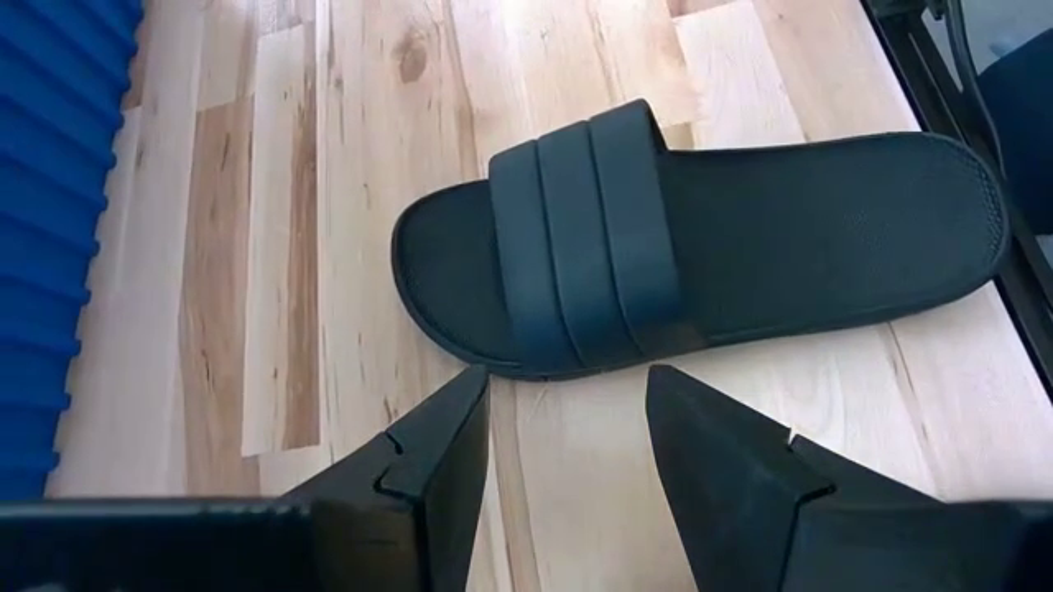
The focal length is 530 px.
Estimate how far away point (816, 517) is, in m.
0.055
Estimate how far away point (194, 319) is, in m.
0.301
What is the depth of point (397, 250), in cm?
25.9
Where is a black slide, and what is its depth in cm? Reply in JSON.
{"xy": [630, 252], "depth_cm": 20.3}
